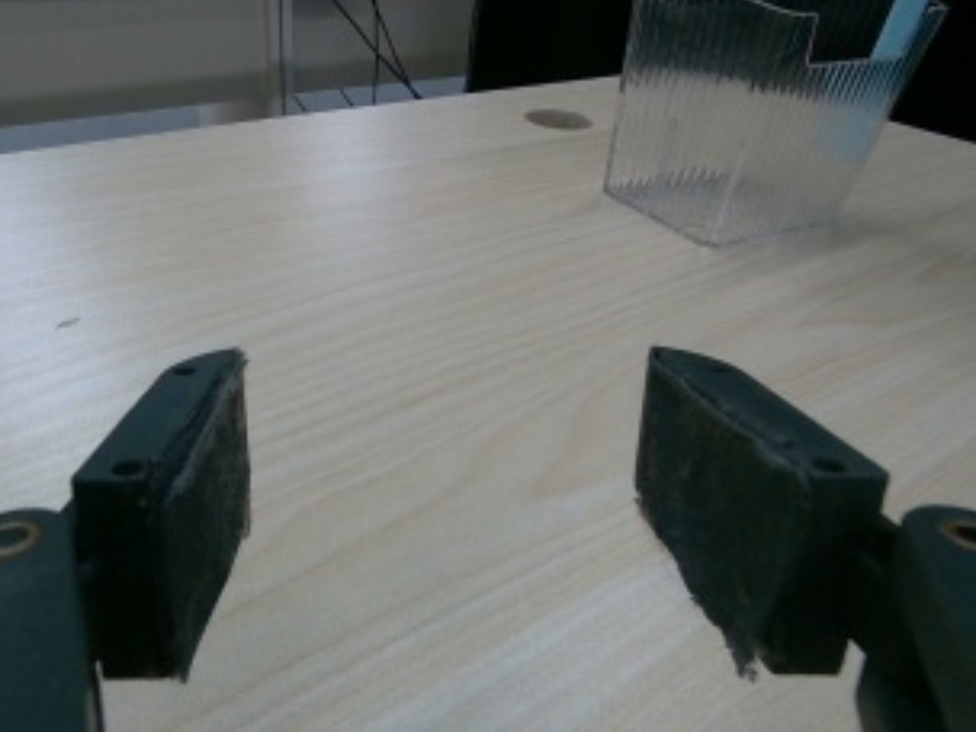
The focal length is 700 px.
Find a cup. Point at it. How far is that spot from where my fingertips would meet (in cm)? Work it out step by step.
Where the fingertips would meet: at (451, 393), depth ~ 11.4 cm
Cup: at (762, 91), depth ~ 29.3 cm
Forward = object depth - fingertip depth = 29.3 - 11.4 = 17.9 cm
Right of the fingertips ~ 14.7 cm
Down from the fingertips ~ -11.6 cm
Straight-line distance = sqrt(forward**2 + right**2 + down**2) = sqrt(17.9**2 + 14.7**2 + (-11.6)**2) = 25.9 cm
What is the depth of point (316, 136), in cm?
44.4
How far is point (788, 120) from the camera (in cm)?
30.5
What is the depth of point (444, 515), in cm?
19.2
